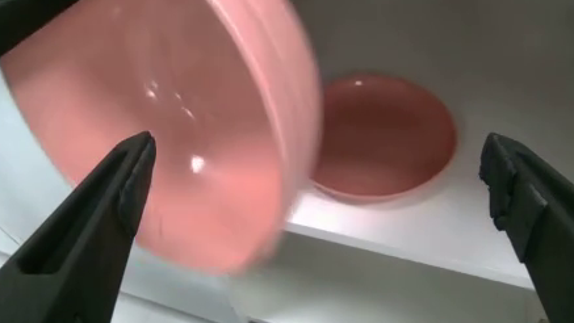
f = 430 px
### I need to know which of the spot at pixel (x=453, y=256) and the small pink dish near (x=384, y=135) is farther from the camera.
The small pink dish near (x=384, y=135) lies farther out.

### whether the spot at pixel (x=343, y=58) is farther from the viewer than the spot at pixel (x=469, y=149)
Yes

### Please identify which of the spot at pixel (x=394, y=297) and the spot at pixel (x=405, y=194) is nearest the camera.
Closer: the spot at pixel (x=405, y=194)

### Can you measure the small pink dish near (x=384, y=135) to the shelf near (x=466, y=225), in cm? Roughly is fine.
Close to 12 cm.

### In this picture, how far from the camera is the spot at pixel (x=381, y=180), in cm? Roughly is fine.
Close to 39 cm.

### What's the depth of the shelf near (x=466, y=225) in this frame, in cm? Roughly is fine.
About 36 cm from the camera.

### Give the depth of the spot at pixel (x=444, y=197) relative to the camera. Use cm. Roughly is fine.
Its depth is about 38 cm.

